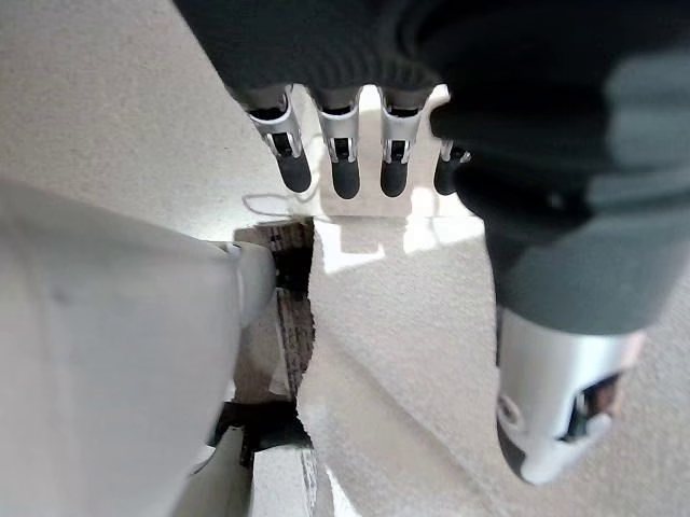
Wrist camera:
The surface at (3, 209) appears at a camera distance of 0.114 meters.
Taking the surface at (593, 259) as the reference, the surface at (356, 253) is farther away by 0.203 meters.
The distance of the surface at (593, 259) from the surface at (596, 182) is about 0.017 meters.
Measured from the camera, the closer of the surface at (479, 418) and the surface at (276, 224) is the surface at (479, 418).
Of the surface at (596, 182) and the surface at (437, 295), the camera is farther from the surface at (437, 295).
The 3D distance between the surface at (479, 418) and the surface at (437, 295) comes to 0.084 meters.
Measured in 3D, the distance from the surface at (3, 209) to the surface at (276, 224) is 0.398 meters.
